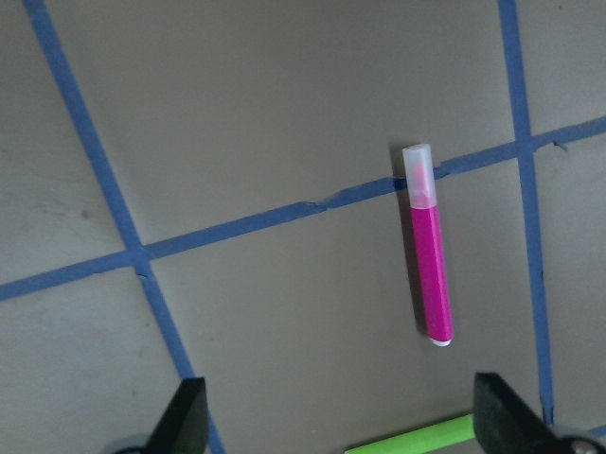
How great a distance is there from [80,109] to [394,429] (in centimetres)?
29.2

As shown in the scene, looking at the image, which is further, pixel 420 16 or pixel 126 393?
pixel 126 393

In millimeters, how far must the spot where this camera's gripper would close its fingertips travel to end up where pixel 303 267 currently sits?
119

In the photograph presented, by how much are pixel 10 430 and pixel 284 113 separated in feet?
0.903

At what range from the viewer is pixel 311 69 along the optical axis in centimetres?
23.9

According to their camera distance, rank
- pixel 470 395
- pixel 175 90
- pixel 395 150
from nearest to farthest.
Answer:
pixel 175 90
pixel 395 150
pixel 470 395

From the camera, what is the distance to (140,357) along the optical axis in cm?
28.2

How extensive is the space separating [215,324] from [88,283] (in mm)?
80

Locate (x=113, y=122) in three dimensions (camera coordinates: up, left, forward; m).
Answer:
(0.057, 0.103, 0.237)

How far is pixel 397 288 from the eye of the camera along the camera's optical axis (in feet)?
0.933

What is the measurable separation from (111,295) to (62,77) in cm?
12.6

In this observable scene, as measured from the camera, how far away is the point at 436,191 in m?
0.267

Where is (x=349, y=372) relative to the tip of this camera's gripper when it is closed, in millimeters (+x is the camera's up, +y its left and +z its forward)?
(-41, -19, 140)

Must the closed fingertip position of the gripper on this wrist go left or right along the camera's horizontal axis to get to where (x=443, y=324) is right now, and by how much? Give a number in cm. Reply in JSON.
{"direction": "right", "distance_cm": 7.6}

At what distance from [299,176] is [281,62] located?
0.063 m

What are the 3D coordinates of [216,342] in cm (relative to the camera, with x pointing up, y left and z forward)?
(-7.5, 5.7, 28.4)

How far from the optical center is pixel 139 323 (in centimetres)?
27.5

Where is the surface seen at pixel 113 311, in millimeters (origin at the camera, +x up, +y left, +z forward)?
(-52, 118, 271)

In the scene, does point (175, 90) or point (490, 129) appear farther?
point (490, 129)

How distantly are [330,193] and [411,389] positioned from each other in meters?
0.155

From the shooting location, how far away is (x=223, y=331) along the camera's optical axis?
0.282m

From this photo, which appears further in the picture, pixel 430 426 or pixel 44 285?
pixel 430 426

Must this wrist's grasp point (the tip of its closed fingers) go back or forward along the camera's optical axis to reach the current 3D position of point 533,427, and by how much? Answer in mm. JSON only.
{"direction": "back", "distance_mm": 50}

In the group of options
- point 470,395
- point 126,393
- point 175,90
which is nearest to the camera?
point 175,90

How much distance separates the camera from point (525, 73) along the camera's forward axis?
0.250 m

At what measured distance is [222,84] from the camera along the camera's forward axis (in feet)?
0.777

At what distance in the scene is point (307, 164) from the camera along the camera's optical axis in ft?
0.835
